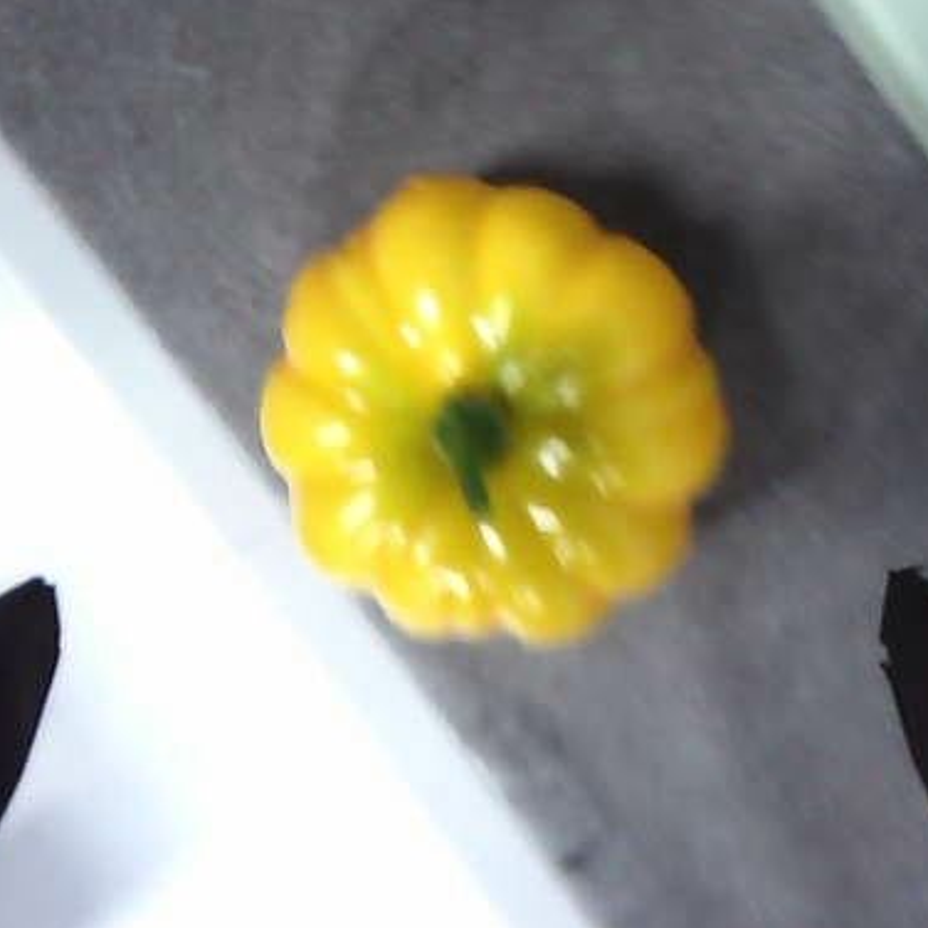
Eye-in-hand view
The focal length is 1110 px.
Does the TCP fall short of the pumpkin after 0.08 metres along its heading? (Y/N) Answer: N
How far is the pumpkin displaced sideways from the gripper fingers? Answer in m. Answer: 0.004 metres right
